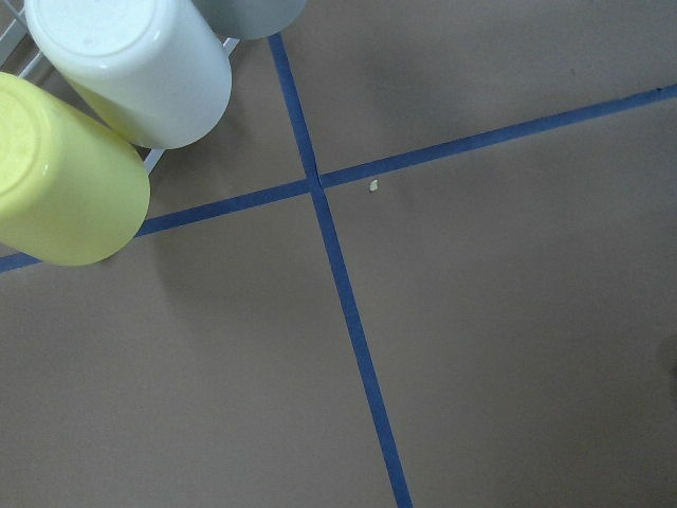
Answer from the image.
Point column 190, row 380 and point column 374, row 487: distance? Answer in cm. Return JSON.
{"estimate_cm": 14.0}
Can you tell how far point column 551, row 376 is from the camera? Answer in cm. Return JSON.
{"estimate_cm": 33.7}
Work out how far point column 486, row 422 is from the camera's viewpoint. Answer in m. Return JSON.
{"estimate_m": 0.331}
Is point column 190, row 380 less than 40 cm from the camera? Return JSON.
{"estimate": true}
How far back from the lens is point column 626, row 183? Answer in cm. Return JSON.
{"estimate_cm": 35.3}
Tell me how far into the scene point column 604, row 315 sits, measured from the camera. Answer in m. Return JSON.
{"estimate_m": 0.343}
